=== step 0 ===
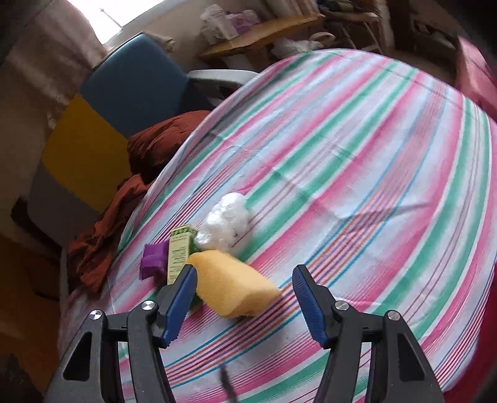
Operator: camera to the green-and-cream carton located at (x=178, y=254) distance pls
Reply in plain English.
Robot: I'd estimate 20.4 cm.
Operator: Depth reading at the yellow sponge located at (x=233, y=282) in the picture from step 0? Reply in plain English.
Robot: About 13.5 cm from the camera.
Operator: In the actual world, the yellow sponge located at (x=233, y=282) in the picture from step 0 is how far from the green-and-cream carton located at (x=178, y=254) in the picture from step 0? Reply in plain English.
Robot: Best guess: 9.6 cm.
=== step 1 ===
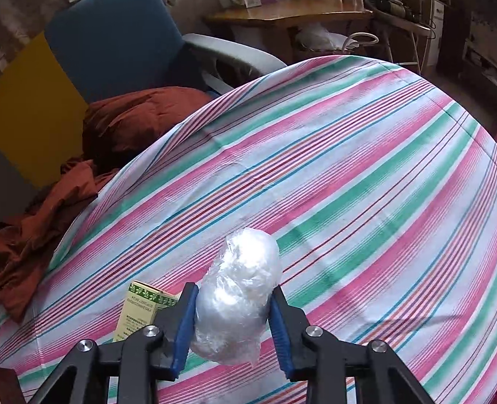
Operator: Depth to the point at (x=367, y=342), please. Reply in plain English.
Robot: I'd estimate 12.5 cm.
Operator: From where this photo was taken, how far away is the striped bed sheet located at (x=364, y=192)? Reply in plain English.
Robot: Approximately 19.0 cm.
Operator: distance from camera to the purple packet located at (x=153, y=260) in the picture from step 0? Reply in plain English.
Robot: 22.0 cm or so.
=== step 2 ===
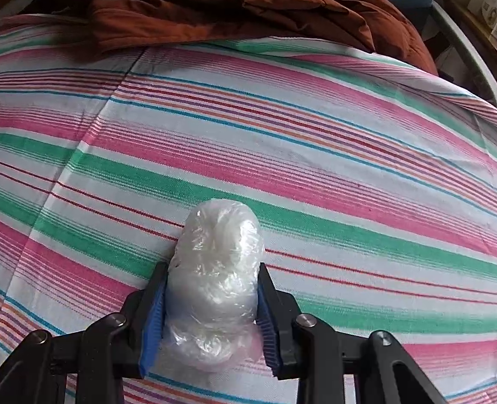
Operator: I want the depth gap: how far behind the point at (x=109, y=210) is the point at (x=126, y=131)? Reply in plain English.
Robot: 2.2 cm farther.
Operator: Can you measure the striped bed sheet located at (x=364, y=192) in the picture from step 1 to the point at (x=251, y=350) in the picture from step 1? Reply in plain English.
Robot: My estimate is 16.4 cm.
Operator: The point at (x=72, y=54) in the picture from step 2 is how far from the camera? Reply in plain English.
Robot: Maybe 18.3 cm.
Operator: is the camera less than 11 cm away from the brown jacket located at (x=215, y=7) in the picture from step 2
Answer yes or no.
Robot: No
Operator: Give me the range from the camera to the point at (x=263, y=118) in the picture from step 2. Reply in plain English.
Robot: Its depth is about 16.8 cm.
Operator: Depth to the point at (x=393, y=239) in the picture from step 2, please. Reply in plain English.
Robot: I'd estimate 14.6 cm.
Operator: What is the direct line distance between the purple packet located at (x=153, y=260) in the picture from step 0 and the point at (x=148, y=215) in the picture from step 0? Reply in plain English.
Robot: Just about 11.9 cm.
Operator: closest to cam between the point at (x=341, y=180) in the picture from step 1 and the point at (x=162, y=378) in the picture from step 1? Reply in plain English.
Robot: Going with the point at (x=162, y=378) in the picture from step 1.
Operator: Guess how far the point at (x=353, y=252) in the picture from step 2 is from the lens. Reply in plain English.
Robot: Approximately 14.0 cm.
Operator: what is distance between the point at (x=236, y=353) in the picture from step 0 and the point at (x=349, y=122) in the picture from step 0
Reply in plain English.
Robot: 30.7 cm
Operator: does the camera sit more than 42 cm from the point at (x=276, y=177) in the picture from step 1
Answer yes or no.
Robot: No
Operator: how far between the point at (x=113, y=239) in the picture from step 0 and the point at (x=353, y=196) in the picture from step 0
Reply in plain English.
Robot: Around 39.7 cm, point to point.
